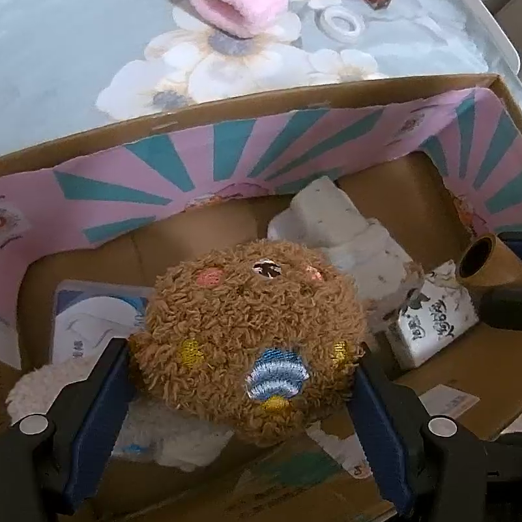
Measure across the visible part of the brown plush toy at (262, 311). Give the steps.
Physical span ≈ 5.7 cm
Edges: (214, 422), (292, 243)
Apparent span = √((292 - 214)² + (422 - 243)²) = 195 px
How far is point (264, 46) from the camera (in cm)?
28.5
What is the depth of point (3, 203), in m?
0.155
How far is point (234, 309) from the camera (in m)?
0.107
